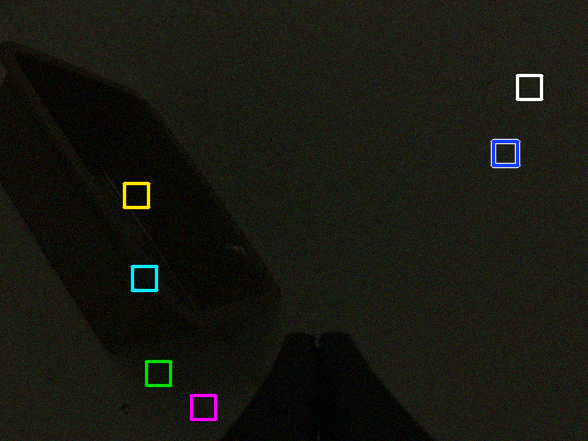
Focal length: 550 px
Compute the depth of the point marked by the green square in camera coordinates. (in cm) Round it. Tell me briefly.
It's about 51 cm away.
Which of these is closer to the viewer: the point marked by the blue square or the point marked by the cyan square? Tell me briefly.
The point marked by the cyan square.
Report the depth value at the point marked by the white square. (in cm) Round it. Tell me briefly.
It's 56 cm away.
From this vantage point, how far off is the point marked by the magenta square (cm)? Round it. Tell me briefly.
The point marked by the magenta square sits about 53 cm away.
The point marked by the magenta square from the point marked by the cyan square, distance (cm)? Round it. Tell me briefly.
It comes to 17 cm.
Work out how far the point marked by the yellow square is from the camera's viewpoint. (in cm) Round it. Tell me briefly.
That's 66 cm.
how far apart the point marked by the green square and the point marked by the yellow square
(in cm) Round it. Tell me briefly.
~23 cm
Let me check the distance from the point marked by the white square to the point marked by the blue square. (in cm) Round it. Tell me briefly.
The distance is about 7 cm.
